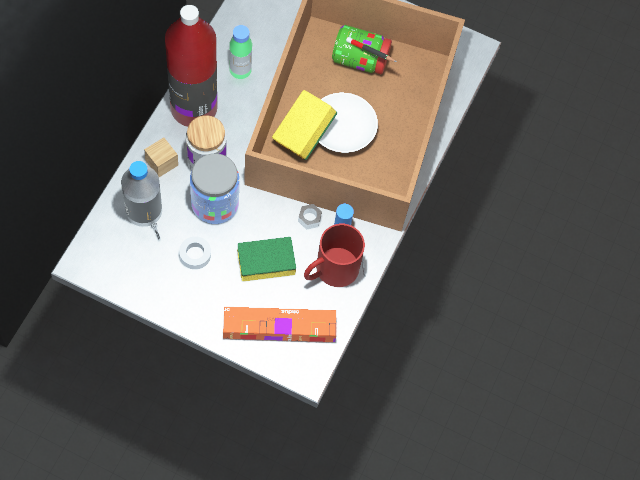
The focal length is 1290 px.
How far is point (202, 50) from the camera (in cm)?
220.0
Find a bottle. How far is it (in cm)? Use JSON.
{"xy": [240, 53], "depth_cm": 238.4}
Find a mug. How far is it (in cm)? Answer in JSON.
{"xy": [338, 256], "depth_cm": 232.2}
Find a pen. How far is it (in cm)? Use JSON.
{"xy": [369, 49], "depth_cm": 239.1}
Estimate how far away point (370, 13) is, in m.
2.465
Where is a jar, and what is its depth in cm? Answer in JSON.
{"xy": [357, 54], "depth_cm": 242.9}
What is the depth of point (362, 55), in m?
2.429
